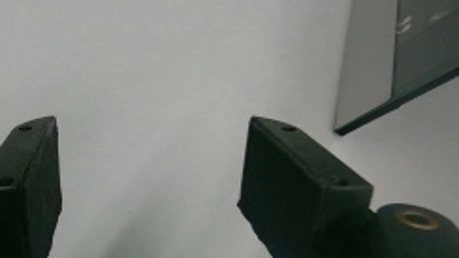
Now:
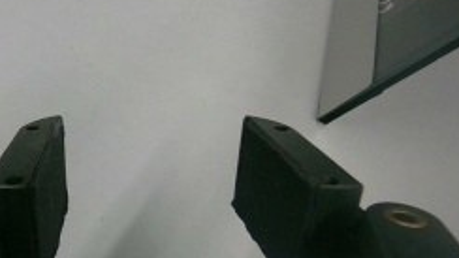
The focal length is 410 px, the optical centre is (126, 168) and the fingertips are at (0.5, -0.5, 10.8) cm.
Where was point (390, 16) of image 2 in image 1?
[407, 36]
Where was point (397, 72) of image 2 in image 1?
[416, 88]
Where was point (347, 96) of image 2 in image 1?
[364, 110]
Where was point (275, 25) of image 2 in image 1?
[294, 40]
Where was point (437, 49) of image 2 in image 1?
[454, 69]
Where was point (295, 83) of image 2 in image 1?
[313, 95]
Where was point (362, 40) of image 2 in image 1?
[381, 57]
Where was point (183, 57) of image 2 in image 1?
[203, 65]
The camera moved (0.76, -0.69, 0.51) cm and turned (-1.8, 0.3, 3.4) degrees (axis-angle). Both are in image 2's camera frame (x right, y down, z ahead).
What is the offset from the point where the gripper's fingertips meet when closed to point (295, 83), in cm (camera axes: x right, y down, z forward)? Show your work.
Match in image 1: (313, 95)
Lens distortion: small
With the camera's turn undone = (313, 95) rotated by (1.8, -0.3, -3.4) degrees = (307, 71)
Shift in x = 307 - 295 = 12 px
Pixels from centre = 307 - 126 = 181 px
Depth = (focal length * move right - pixels from centre * move ahead) / shift = (410 * 0.76 - 181 * 0.51) / 12 = (311.6 - 92.31) / 12 = 219.29 / 12 = 18.3 cm
Right of the camera = (x - centre x) * depth / focal length = (295 - 126) * 18.3 / 410 = 7.5 cm
Down from the camera = (y - centre y) * depth / focal length = (83 - 168) * 18.3 / 410 = -3.8 cm
Offset = (right, down, depth) - fingertips = (7.5, -3.8, 18.3) - (0.5, -0.5, 10.8) = (7.0, -3.3, 7.5) cm
Between the fingers? no
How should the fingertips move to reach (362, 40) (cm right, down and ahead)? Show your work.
Match in image 1: (381, 57)
Lens distortion: small
With the camera's turn undone = (381, 57) rotated by (1.8, -0.3, -3.4) degrees = (373, 28)
Shift in y = 28 - 40 = -12 px
Pixels from centre = 28 - 168 = -140 px
Depth = (focal length * move down - pixels from centre * move ahead) / shift = (410 * (-0.69) - (-140) * 0.51) / (-12) = (-282.9 - (-71.4)) / (-12) = -211.5 / (-12) = 17.6 cm
Right of the camera = (x - centre x) * depth / focal length = (362 - 126) * 17.6 / 410 = 10.1 cm
Down from the camera = (y - centre y) * depth / focal length = (40 - 168) * 17.6 / 410 = -5.5 cm
Offset = (right, down, depth) - fingertips = (10.1, -5.5, 17.6) - (0.5, -0.5, 10.8) = (9.6, -5.0, 6.8) cm
Between the fingers? no
